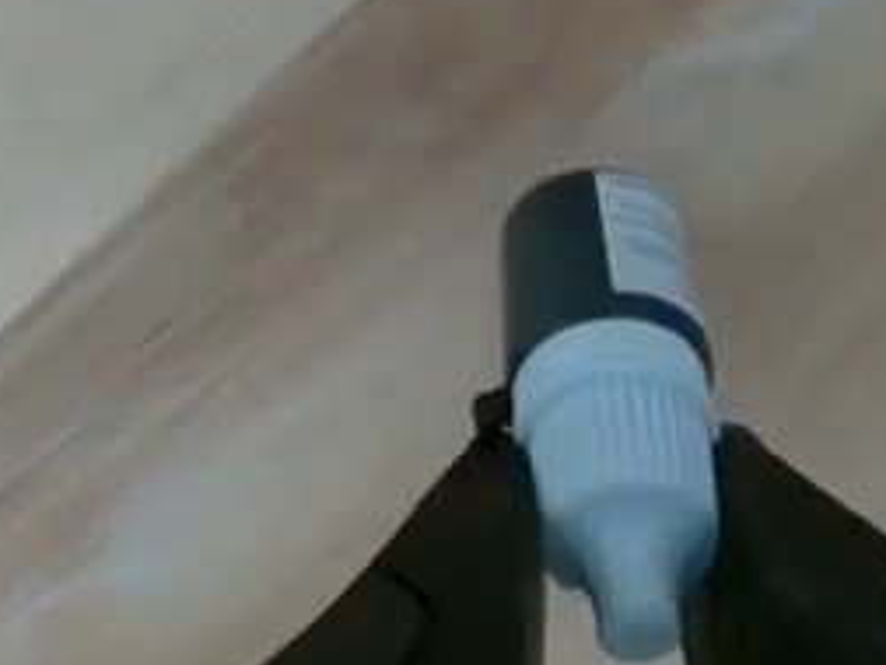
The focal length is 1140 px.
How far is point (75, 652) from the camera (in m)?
0.149
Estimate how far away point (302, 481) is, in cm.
13.7
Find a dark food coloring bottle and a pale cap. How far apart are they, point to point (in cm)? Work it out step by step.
Dark food coloring bottle: at (604, 264), depth ≈ 9.6 cm
Pale cap: at (618, 428), depth ≈ 8.4 cm
Difference across the image ≈ 1.2 cm
Depth difference = 9.6 − 8.4 = 1.2 cm
Straight-line distance = √(difference across the image² + depth difference²) = √(1.2² + 1.2²) = 1.7 cm
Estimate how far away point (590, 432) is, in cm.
8.5
